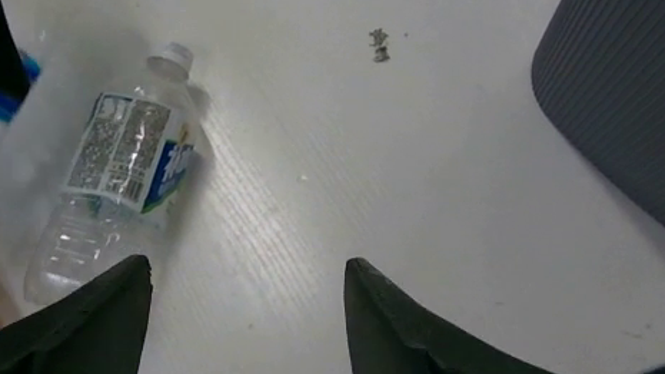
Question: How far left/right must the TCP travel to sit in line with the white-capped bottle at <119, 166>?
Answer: left by 8.4 cm

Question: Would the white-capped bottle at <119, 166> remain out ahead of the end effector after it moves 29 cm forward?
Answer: no

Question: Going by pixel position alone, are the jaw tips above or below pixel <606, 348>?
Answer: above

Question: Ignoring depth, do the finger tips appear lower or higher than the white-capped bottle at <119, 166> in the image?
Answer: lower

